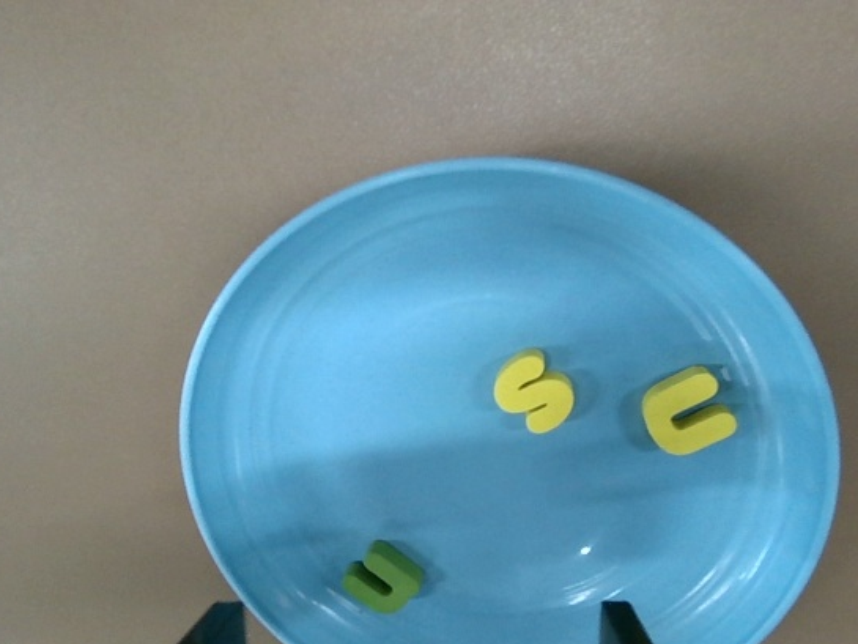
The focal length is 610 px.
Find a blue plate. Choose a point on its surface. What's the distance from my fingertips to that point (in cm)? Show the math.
Where the fingertips would meet: pixel (424, 615), depth: about 16.4 cm
Blue plate: pixel (317, 394), depth: about 20.0 cm
Ahead = object depth - fingertip depth = 20.0 - 16.4 = 3.6 cm
Right of the fingertips: about -3.8 cm
Down from the fingertips: about -5.9 cm
Total distance = sqrt(ahead^2 + right^2 + down^2) = sqrt(3.6^2 + (-3.8)^2 + (-5.9)^2) = 7.9 cm
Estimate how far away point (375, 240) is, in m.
0.174
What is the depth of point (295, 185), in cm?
18.3
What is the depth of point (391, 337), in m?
0.191
